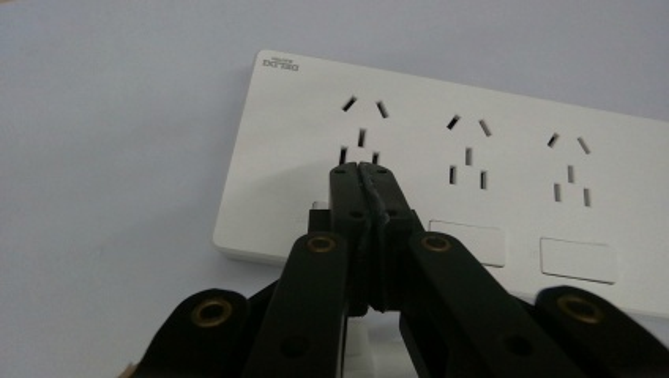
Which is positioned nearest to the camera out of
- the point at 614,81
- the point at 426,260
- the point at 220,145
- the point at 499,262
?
the point at 426,260

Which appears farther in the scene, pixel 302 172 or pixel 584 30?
pixel 584 30

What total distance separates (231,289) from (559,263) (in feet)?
0.421

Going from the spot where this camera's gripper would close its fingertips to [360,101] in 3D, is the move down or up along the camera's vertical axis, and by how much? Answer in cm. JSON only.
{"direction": "up", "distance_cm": 3.8}

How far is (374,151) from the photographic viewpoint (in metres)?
0.136

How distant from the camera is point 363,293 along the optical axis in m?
0.082

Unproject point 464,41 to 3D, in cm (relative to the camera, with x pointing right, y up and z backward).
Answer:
(7.1, 8.0, -18.5)

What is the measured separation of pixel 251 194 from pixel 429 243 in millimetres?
73

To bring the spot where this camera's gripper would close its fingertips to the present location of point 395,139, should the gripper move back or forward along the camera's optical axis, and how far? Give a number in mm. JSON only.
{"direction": "forward", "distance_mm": 26}

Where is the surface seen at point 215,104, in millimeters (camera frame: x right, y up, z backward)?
(-56, 40, -162)

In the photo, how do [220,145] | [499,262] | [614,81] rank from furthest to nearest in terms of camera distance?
[614,81], [220,145], [499,262]

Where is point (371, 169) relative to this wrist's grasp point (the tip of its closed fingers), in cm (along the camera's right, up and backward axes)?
(0.1, 0.8, 1.3)

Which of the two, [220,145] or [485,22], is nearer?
[220,145]

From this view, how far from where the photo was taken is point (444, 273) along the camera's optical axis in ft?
0.215

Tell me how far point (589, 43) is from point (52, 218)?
0.930ft

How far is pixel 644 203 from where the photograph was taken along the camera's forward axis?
5.50 inches

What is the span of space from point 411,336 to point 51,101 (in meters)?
0.181

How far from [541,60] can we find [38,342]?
266mm

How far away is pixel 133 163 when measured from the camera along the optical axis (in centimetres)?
15.0

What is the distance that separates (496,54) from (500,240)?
11.1cm

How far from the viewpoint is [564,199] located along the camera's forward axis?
0.449ft

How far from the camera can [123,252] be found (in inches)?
5.49

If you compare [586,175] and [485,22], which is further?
[485,22]

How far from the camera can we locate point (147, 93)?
160 mm

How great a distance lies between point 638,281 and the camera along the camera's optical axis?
13.0 cm

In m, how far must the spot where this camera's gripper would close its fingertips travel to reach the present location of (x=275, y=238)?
0.036

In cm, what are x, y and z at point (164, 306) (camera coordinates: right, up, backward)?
(-6.7, -4.7, -13.5)
